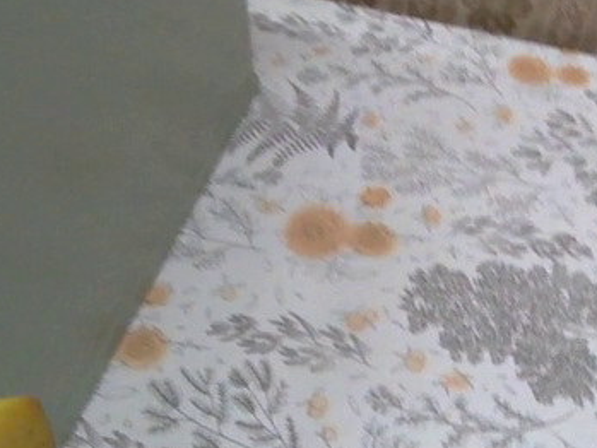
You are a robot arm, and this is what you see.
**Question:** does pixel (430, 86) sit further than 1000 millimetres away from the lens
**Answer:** no

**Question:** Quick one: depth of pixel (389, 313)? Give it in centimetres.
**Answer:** about 45.9 centimetres

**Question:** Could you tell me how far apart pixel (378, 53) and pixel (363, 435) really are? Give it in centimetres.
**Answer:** about 34.8 centimetres

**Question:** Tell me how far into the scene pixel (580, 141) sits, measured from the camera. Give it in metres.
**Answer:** about 0.542 metres

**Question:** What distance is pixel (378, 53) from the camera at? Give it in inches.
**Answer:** about 24.0 inches

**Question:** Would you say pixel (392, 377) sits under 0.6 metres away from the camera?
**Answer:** yes

